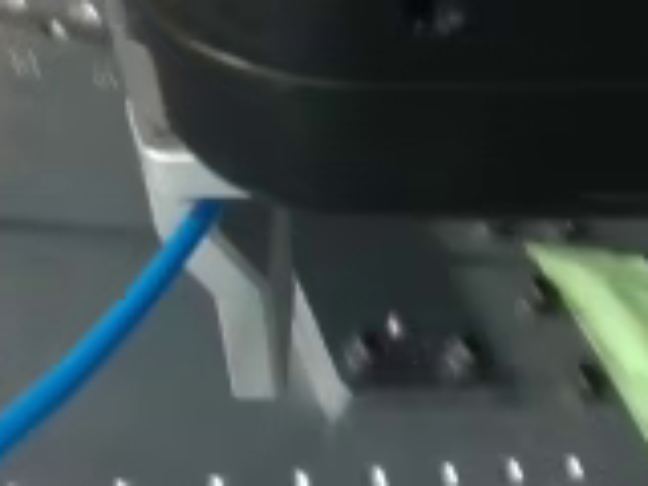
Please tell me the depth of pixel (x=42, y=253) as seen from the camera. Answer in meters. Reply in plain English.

Pixel (x=42, y=253) is at a depth of 0.271 meters.

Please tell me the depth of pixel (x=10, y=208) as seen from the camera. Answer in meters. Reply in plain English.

Pixel (x=10, y=208) is at a depth of 0.276 meters.

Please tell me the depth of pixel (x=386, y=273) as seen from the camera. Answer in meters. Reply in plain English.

Pixel (x=386, y=273) is at a depth of 0.313 meters.

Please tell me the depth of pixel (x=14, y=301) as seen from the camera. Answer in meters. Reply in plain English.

Pixel (x=14, y=301) is at a depth of 0.258 meters.

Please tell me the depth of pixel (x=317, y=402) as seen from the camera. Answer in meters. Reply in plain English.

Pixel (x=317, y=402) is at a depth of 0.275 meters.

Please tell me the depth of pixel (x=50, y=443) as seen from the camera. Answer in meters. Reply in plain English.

Pixel (x=50, y=443) is at a depth of 0.236 meters.

